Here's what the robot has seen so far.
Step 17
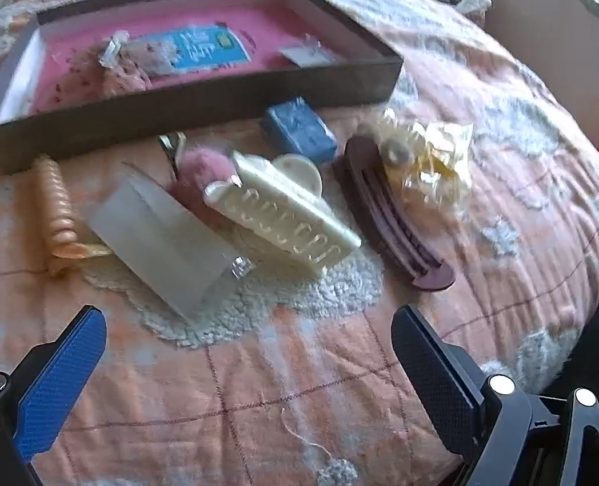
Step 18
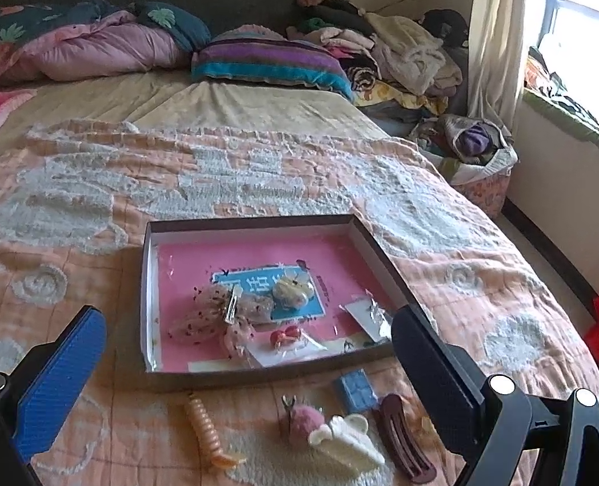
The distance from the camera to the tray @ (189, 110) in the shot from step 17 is nineteen centimetres.
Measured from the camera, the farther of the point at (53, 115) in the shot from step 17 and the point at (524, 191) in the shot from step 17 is the point at (524, 191) in the shot from step 17.
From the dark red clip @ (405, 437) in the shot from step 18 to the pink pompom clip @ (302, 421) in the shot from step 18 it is eleven centimetres.
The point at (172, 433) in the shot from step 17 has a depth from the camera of thirteen centimetres.
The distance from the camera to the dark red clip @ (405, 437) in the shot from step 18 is thirty centimetres.
